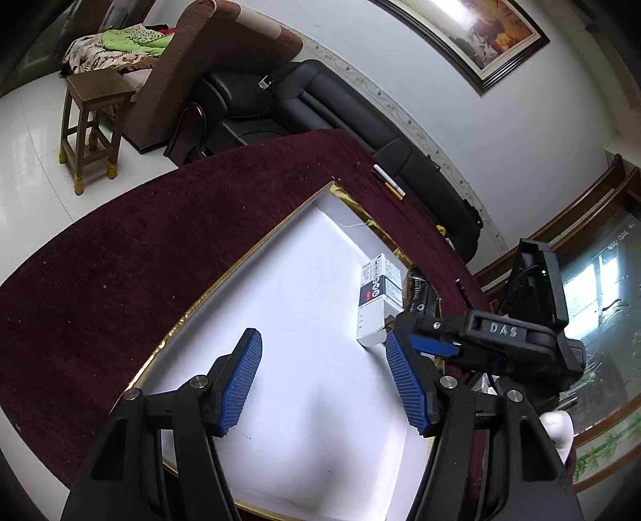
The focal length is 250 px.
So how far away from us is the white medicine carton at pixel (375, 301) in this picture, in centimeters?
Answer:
24.0
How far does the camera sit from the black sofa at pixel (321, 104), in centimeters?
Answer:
123.4
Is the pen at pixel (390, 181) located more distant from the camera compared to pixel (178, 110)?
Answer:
No.
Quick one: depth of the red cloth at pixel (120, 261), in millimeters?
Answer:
114
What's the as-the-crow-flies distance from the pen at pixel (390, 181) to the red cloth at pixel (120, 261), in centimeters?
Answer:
66.0
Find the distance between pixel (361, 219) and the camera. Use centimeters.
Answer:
30.3
